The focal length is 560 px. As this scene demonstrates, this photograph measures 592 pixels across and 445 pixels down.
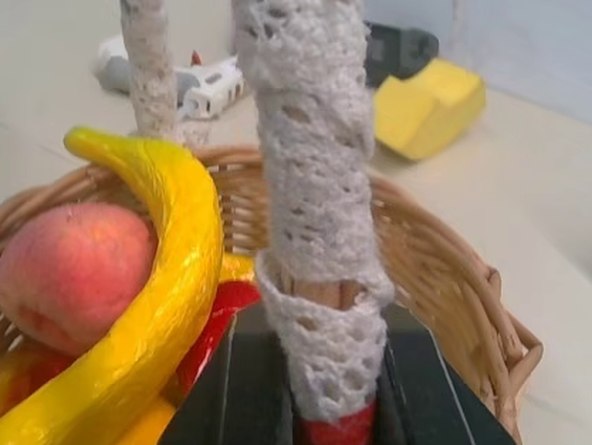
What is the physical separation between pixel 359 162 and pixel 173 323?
0.115m

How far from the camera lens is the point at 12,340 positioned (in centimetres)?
20.6

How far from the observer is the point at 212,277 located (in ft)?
0.599

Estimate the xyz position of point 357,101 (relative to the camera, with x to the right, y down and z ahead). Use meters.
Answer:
(0.007, -0.013, 0.064)

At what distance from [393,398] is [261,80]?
3.9cm

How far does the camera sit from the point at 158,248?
18.4 centimetres

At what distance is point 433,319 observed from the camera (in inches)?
9.02

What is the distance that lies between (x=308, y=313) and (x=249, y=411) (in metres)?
0.013

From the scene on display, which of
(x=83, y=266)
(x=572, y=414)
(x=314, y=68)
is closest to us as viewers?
(x=314, y=68)

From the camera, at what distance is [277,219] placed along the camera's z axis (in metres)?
0.065

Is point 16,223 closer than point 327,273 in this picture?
No

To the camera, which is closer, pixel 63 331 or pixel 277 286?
pixel 277 286

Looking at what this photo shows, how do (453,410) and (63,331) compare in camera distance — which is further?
(63,331)

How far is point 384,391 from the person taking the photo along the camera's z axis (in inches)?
2.55

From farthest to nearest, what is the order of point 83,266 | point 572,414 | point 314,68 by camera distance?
1. point 572,414
2. point 83,266
3. point 314,68

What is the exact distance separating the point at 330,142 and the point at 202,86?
41.7 cm

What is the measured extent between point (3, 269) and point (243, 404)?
0.159m

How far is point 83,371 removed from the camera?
152 millimetres

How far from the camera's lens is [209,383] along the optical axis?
0.207ft

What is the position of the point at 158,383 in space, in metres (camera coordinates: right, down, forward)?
(-0.041, 0.048, 0.162)

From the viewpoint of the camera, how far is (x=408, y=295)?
0.243 meters

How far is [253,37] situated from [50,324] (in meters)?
0.155

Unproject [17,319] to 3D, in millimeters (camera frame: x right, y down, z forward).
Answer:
(-96, 33, 188)
